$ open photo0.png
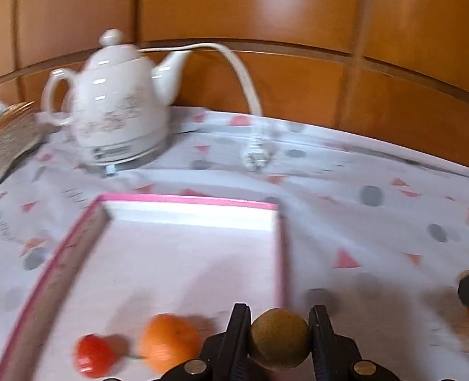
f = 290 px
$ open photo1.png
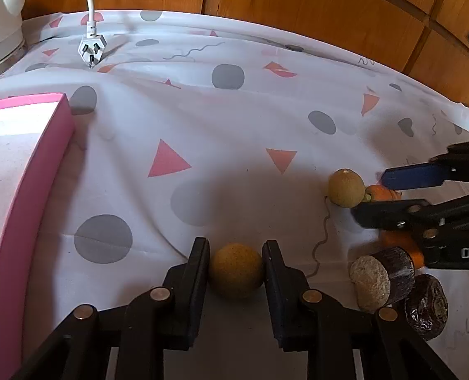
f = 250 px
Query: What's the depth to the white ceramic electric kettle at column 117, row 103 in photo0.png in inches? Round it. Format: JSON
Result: {"result_in": 13}
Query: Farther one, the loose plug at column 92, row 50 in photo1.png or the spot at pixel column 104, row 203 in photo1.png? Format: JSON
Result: {"result": "loose plug at column 92, row 50 in photo1.png"}
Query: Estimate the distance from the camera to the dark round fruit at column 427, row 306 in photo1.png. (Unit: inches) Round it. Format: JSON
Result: {"result_in": 4}
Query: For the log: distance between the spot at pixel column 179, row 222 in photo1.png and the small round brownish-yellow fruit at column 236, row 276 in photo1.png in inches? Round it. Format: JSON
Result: {"result_in": 2}
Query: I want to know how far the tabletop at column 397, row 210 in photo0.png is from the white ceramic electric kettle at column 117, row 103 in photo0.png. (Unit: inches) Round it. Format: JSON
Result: {"result_in": 15}
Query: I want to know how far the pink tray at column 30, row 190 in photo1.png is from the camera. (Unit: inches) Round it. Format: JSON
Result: {"result_in": 4}
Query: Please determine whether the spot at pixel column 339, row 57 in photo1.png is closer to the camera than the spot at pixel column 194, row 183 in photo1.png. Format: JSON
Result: {"result": false}
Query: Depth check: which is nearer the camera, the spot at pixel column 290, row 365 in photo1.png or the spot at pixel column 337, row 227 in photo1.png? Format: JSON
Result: {"result": "spot at pixel column 290, row 365 in photo1.png"}
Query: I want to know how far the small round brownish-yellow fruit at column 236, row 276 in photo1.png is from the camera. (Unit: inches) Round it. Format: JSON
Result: {"result_in": 4}
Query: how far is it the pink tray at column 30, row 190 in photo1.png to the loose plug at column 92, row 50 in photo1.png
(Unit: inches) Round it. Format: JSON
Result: {"result_in": 8}
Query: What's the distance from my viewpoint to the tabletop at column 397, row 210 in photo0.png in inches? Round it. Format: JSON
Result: {"result_in": 12}
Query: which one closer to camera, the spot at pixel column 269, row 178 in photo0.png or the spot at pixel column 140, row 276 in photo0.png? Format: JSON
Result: {"result": "spot at pixel column 140, row 276 in photo0.png"}
